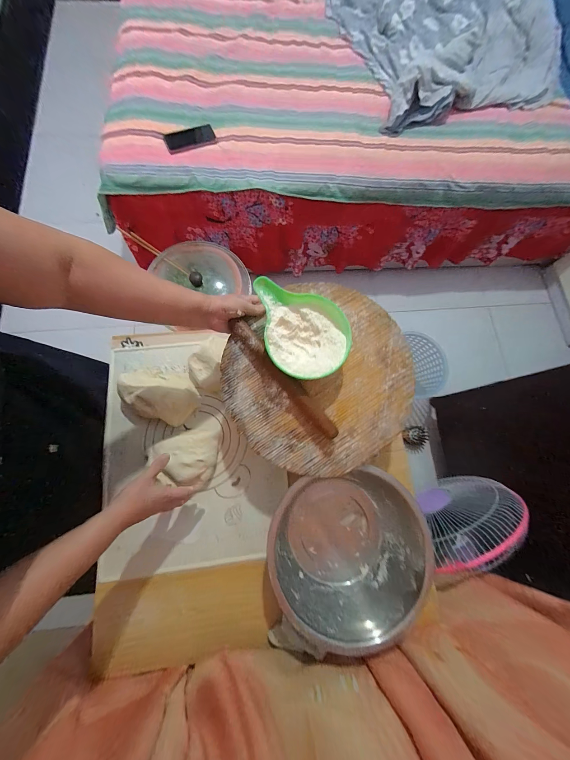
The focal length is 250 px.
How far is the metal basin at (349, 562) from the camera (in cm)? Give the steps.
Edges: (364, 466), (364, 658)
Real size ≈ 37.5 cm
Apparent size = 658 − 466 = 192 px
Distance from the camera = focal length × real size ÷ apparent size = 250 × 37.5 ÷ 192 = 48.8 cm
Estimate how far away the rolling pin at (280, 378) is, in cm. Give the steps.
Edges: (230, 321), (333, 438)
Real size ≈ 28.5 cm
Apparent size = √((333 − 230)² + (438 − 321)²) = 156 px
Distance from the camera = focal length × real size ÷ apparent size = 250 × 28.5 ÷ 156 = 45.7 cm
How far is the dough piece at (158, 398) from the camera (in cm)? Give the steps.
Edges: (118, 394), (200, 398)
Real size ≈ 19.0 cm
Apparent size = √((200 − 118)² + (398 − 394)²) = 82 px
Distance from the camera = focal length × real size ÷ apparent size = 250 × 19.0 ÷ 82 = 57.9 cm
